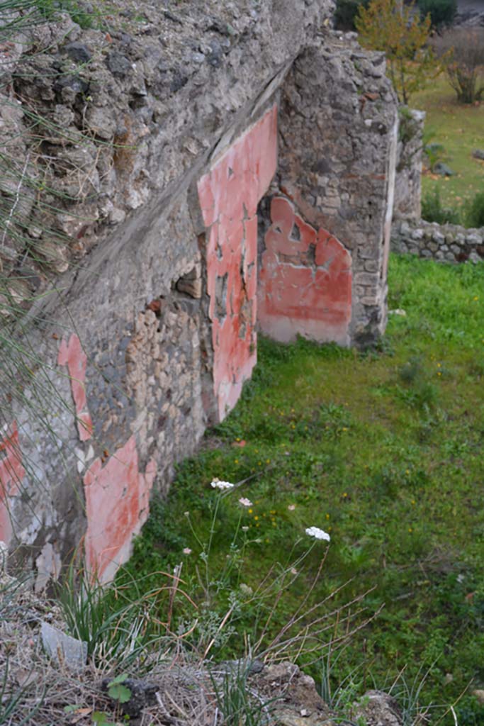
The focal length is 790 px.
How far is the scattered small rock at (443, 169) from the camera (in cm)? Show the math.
Opposite edges: (431, 168), (453, 174)
Physical size ≈ 36.1 cm
Size in the image = √((453 − 431)² + (174 − 168)²) = 23 px
Distance = focal length × physical size / size in the image = 790 × 36.1 / 23 = 1240.0 cm
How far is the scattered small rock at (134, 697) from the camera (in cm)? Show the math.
Opposite edges: (101, 690), (158, 690)
Physical size ≈ 13.9 cm
Size in the image = 158 − 101 = 57 px
Distance = focal length × physical size / size in the image = 790 × 13.9 / 57 = 192.6 cm
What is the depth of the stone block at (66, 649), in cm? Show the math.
Opposite edges: (40, 636), (86, 660)
Physical size ≈ 13.9 cm
Size in the image = √((86 − 40)² + (660 − 636)²) = 52 px
Distance = focal length × physical size / size in the image = 790 × 13.9 / 52 = 211.2 cm
